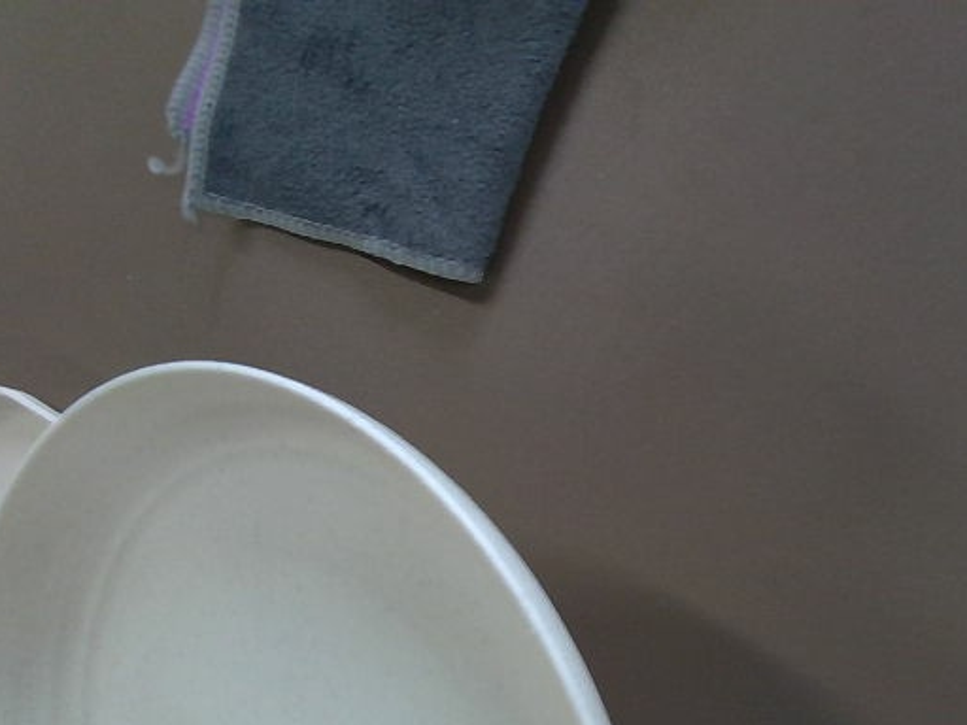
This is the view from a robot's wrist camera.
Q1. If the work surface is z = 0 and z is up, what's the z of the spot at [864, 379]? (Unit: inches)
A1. Its height is 0 in.

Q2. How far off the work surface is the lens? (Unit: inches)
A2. The camera is at 10 in.

